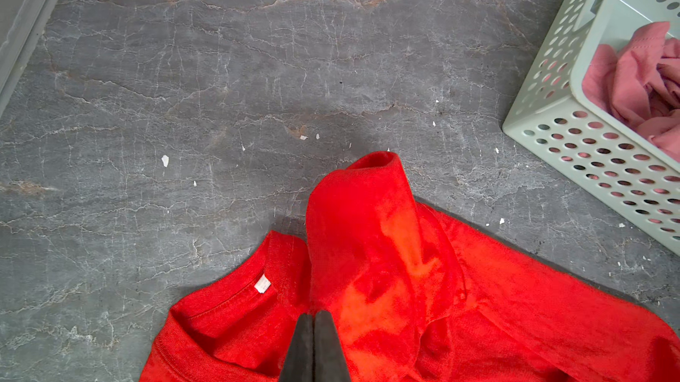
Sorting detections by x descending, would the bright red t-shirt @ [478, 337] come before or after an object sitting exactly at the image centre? before
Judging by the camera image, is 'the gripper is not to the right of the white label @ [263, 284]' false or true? false
